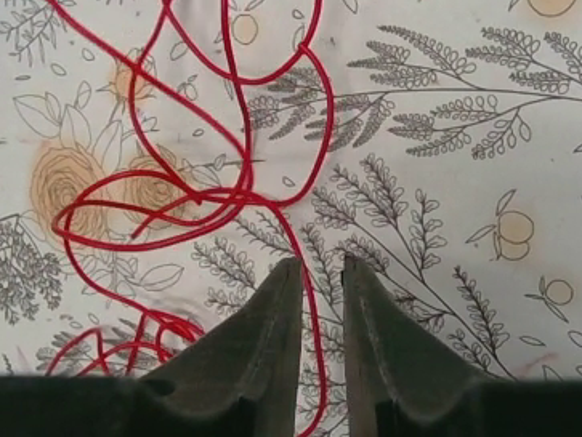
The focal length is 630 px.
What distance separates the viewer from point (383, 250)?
0.184 m

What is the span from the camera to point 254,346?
93 millimetres

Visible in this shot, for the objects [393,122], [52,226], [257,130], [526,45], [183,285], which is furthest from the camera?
[52,226]

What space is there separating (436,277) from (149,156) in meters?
0.105

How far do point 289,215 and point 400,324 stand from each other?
99 mm

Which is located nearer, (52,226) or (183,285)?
(183,285)

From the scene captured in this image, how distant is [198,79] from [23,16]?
8.1 centimetres

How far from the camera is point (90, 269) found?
0.241m

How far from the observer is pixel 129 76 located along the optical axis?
216 millimetres

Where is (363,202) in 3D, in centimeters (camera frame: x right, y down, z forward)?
(2.1, -0.5, 18.4)

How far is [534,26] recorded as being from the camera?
0.502 feet

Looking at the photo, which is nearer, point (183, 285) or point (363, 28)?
point (363, 28)

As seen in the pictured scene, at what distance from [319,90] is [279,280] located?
0.254 ft

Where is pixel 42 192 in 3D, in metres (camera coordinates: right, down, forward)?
(-0.095, -0.010, 0.246)

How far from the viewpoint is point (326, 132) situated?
18.5cm

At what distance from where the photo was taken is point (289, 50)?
0.611 ft

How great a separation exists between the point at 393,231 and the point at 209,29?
86 millimetres

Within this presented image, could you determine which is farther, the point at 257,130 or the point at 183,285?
the point at 183,285

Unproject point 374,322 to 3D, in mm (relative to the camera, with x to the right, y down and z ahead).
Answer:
(14, 17, 102)

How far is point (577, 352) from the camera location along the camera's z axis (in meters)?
0.163

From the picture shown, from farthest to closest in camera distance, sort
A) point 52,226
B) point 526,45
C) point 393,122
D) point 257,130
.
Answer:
point 52,226 → point 257,130 → point 393,122 → point 526,45

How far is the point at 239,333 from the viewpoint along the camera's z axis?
0.320ft
